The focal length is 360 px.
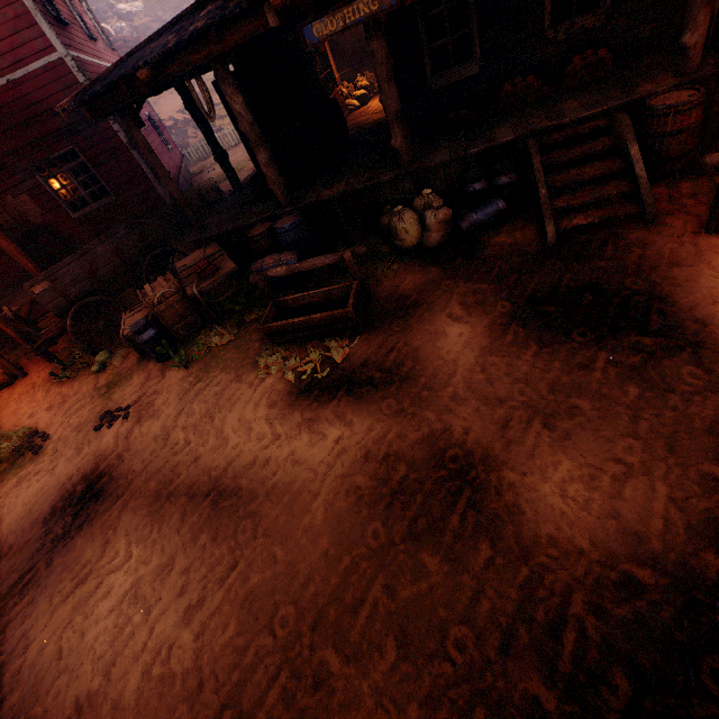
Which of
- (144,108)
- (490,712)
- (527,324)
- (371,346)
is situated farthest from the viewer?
(144,108)

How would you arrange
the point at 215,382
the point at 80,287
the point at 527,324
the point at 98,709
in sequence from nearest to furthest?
the point at 98,709
the point at 527,324
the point at 215,382
the point at 80,287

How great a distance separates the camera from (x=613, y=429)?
3088mm

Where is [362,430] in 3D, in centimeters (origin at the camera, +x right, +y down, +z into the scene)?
(3, 79, 400)

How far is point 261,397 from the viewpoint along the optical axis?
5016 mm

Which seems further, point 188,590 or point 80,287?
point 80,287

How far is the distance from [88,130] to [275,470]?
11835 mm

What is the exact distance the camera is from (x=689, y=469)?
2.71 metres

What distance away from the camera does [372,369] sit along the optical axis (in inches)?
183

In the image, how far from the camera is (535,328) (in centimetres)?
416

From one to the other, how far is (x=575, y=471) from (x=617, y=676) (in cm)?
129

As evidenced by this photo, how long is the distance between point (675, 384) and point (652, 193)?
350 cm

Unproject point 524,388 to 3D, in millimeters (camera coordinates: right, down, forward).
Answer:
(1677, 292, 3664)

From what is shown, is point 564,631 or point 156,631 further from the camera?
point 156,631

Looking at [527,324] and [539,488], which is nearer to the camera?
[539,488]

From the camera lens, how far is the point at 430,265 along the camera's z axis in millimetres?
5828

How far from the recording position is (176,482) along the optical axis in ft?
14.5

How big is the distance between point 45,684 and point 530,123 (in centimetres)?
910

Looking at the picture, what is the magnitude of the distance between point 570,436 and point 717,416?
1074 mm

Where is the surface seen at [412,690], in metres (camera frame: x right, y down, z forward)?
(0.35, 2.19, 2.38)

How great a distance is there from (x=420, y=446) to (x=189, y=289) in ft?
16.6

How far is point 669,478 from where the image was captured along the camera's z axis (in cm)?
271

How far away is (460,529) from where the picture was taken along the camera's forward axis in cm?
296
